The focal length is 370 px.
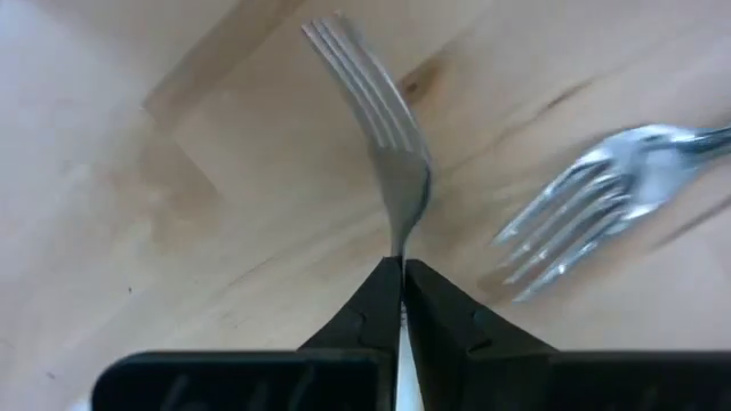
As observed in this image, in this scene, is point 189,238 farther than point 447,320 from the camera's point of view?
Yes

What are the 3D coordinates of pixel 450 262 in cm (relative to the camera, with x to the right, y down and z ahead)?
(2.6, 1.7, 11.8)

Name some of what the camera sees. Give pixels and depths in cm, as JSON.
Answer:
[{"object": "white-handled fork", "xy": [383, 126], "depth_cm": 10.8}]

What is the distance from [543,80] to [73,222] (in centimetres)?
15.3

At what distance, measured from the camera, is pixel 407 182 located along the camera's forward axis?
0.367 feet

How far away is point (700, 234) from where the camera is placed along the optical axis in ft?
0.365

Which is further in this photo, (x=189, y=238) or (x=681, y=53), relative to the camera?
(x=189, y=238)

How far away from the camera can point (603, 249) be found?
0.114 metres

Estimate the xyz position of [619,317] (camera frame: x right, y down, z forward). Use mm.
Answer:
(83, 36, 121)

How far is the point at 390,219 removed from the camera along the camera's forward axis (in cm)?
11.6

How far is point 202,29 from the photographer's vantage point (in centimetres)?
10.3

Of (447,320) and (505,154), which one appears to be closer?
(447,320)

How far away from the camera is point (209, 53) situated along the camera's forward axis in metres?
0.105

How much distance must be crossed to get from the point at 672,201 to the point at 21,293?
21.9cm

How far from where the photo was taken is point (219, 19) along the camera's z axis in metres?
0.102

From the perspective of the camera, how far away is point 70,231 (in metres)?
0.123

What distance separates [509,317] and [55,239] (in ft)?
0.511

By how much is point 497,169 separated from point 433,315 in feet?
0.180
